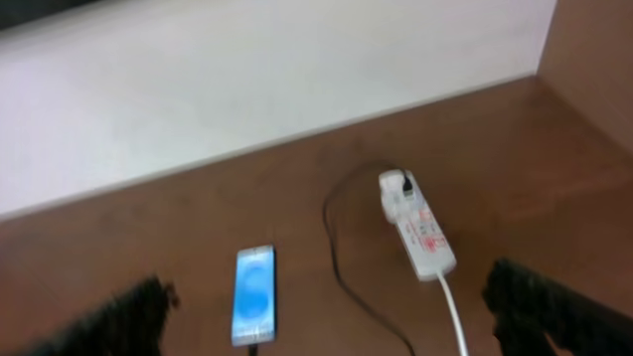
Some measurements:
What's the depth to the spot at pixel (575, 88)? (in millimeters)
approximately 654 mm
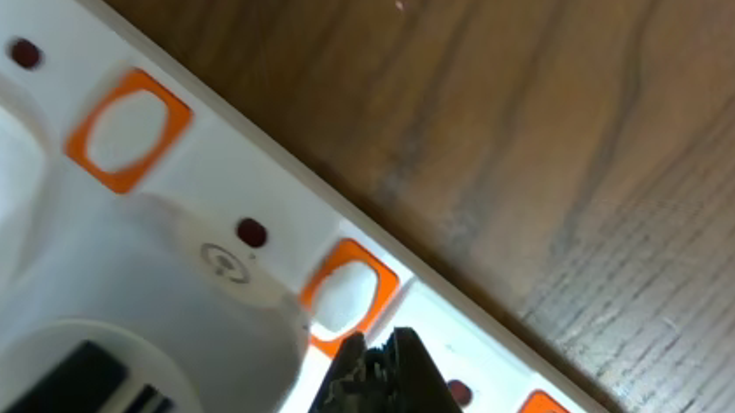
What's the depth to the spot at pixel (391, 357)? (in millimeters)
approximately 84 mm
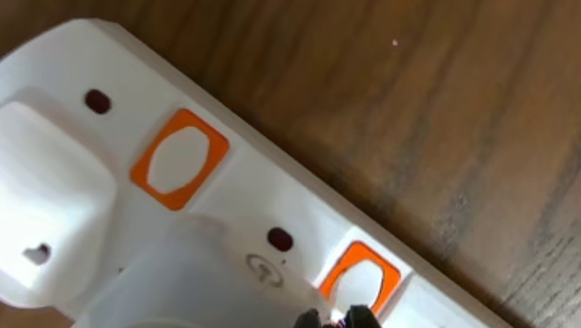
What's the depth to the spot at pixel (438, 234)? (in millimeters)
approximately 148 mm
